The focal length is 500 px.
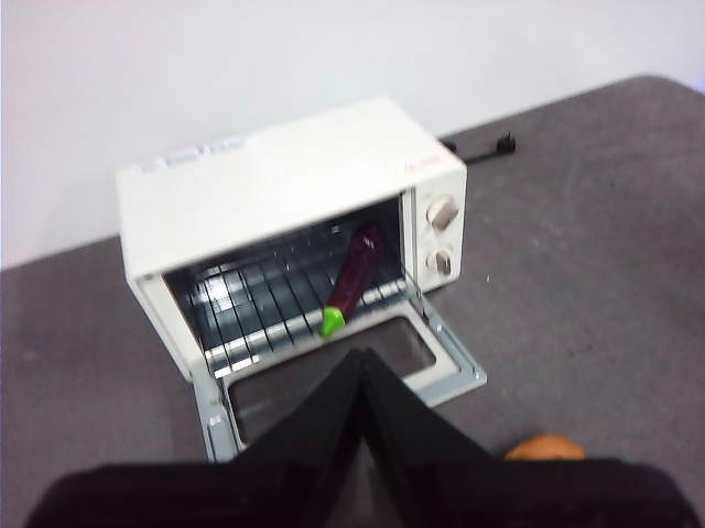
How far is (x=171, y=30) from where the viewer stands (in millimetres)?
688

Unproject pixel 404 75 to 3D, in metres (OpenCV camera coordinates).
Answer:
(0.076, -0.329, 0.869)

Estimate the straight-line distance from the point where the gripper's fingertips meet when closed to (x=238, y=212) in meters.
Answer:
0.411

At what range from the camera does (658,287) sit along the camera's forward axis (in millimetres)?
652

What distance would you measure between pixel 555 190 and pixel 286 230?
517mm

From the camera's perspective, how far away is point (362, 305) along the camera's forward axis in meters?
0.633

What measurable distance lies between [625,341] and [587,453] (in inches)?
6.27

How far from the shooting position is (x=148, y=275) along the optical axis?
1.511 feet

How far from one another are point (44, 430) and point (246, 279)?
288 mm

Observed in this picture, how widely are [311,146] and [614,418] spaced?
448 mm

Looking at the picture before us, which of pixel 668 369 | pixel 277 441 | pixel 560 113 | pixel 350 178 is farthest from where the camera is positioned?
pixel 560 113

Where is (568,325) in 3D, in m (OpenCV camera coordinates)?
(0.258, 0.075, 0.624)

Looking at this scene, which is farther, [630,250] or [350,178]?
[630,250]

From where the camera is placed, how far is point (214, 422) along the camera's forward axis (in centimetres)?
52.6

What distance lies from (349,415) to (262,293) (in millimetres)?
563

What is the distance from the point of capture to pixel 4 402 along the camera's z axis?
617mm

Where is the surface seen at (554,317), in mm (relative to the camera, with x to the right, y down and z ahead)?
(245, 66, 635)

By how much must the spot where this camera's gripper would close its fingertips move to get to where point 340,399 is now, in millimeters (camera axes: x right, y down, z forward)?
(-5, -3, -24)

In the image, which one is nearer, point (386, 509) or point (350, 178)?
point (386, 509)

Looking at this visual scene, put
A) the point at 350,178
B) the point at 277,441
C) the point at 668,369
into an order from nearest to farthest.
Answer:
the point at 277,441 → the point at 350,178 → the point at 668,369

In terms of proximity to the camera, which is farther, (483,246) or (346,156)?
(483,246)

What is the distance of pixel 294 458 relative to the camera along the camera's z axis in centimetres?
7.9

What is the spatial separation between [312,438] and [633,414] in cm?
55.2

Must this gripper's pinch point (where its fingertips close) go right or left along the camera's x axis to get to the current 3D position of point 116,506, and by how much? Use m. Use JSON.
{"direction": "left", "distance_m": 0.026}

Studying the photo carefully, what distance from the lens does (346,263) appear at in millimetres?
585

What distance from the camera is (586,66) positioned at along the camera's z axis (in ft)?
3.320

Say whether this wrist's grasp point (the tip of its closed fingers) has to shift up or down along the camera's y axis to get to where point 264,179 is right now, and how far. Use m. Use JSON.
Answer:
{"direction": "up", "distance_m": 0.123}
